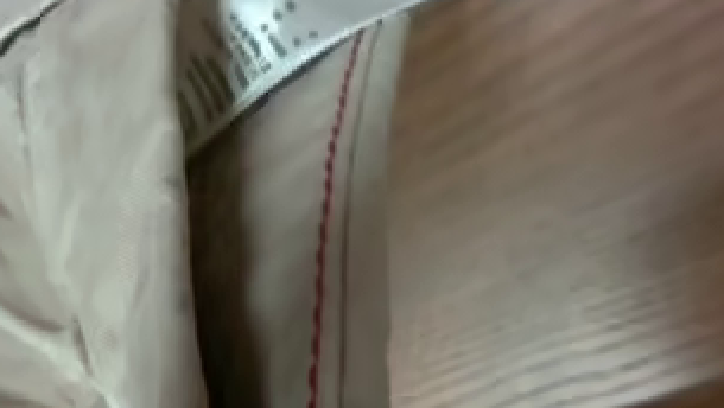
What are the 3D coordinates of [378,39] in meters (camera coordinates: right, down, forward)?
(0.004, -0.047, 0.230)

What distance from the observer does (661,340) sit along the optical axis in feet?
0.944

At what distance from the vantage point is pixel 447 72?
0.276m

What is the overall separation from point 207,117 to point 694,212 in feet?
0.544

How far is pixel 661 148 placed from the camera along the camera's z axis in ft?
0.891

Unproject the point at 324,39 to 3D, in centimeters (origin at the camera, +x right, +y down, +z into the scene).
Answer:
(-1.2, -4.7, 22.9)

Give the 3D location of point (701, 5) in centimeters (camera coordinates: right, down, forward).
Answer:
(10.3, -6.0, 25.9)

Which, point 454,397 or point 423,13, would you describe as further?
point 454,397

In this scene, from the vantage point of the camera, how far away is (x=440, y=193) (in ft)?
0.943

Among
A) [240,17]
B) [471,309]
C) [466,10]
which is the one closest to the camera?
[240,17]

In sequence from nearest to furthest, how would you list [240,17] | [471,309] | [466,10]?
1. [240,17]
2. [466,10]
3. [471,309]

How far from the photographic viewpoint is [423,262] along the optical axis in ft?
0.967

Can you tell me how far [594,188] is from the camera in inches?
10.95

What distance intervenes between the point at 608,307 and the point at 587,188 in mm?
45

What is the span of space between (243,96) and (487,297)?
126mm

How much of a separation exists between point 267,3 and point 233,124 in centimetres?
3.8

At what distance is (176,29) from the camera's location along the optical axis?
235 millimetres

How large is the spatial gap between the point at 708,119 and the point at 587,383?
0.334 feet

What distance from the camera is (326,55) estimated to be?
22.7 centimetres

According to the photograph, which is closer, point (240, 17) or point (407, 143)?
point (240, 17)

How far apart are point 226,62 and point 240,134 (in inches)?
0.89

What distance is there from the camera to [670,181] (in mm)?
273

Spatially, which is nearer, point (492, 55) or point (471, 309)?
point (492, 55)
